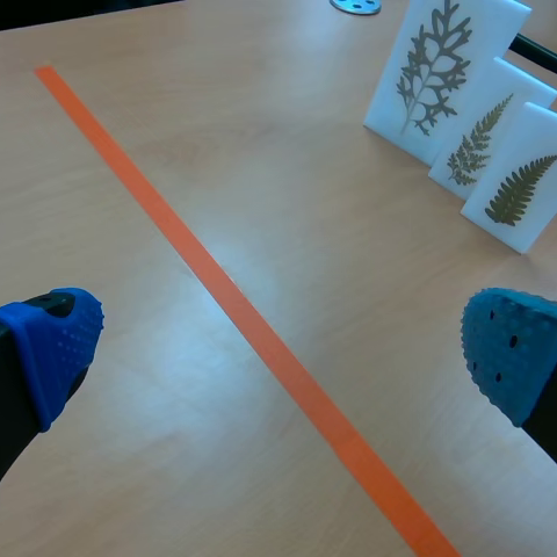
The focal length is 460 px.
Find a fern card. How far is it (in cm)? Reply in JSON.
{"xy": [548, 151], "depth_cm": 32.3}
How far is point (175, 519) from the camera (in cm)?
23.2
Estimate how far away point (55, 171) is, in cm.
36.0
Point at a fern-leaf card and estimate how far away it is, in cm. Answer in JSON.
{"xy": [449, 40], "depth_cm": 36.5}
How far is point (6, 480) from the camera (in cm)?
23.2
